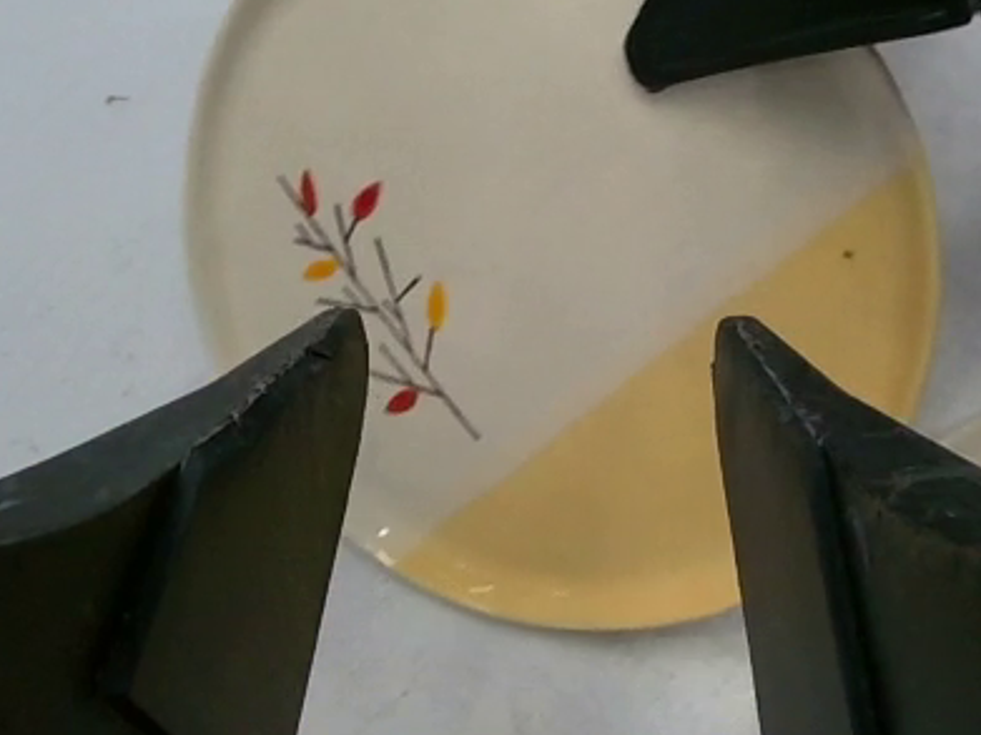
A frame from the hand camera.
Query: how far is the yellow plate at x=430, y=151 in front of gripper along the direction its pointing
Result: 10.4 cm.
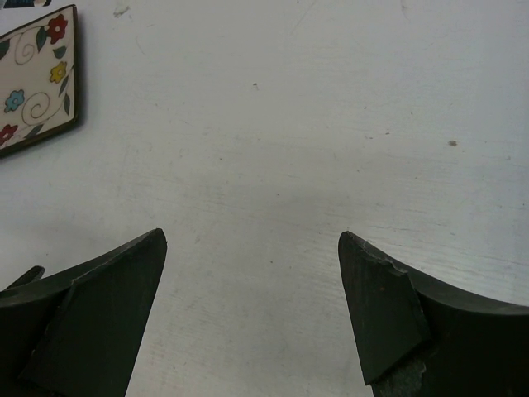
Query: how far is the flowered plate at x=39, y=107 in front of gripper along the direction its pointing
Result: 29.3 cm.
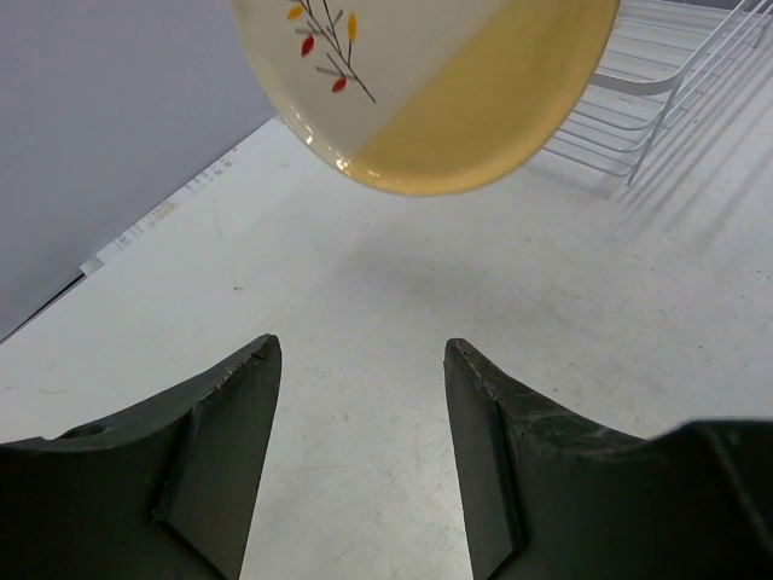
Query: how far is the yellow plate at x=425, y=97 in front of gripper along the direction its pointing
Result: 17.4 cm.
